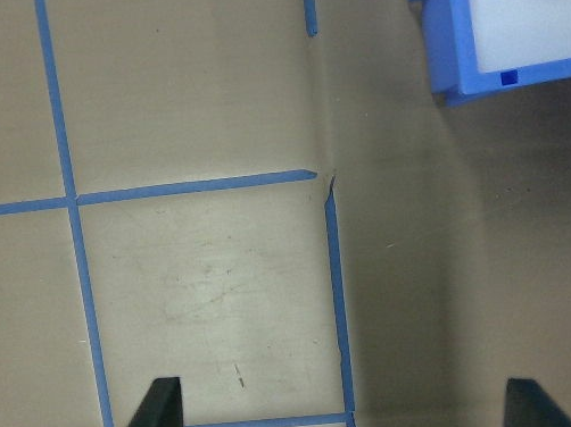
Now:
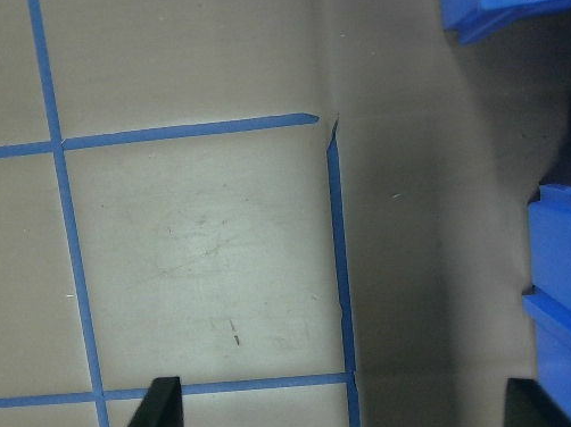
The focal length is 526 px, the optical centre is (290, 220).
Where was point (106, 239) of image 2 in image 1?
[117, 287]
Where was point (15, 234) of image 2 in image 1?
[31, 284]
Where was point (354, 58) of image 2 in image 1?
[349, 119]
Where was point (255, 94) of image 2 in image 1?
[257, 153]
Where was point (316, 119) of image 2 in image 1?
[315, 175]
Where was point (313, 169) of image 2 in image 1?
[312, 222]
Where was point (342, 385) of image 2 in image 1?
[342, 425]
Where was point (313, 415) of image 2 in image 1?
out of view
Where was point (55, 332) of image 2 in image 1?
[68, 375]
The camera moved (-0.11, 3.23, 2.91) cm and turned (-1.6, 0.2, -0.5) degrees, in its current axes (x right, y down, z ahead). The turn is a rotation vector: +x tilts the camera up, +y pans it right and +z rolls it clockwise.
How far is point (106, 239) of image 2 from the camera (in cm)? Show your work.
In image 1: (117, 287)
Lens distortion: small
Corrected for the turn = (117, 287) rotated by (1.6, -0.2, 0.5) degrees = (115, 271)
Parallax in y = 271 - 239 = 32 px
Pixels from centre = 271 - 220 = 51 px
Depth = (focal length * move down - pixels from centre * move ahead) / parallax = (526 * 3.23 - 51 * 2.91) / 32 = (1698.98 - 148.41) / 32 = 1550.57 / 32 = 48.5 cm
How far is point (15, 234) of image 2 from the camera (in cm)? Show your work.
In image 1: (31, 284)
Lens distortion: small
Corrected for the turn = (31, 284) rotated by (1.6, -0.2, 0.5) degrees = (29, 267)
Parallax in y = 267 - 234 = 33 px
Pixels from centre = 267 - 220 = 47 px
Depth = (focal length * move down - pixels from centre * move ahead) / parallax = (526 * 3.23 - 47 * 2.91) / 33 = (1698.98 - 136.77) / 33 = 1562.21 / 33 = 47.3 cm
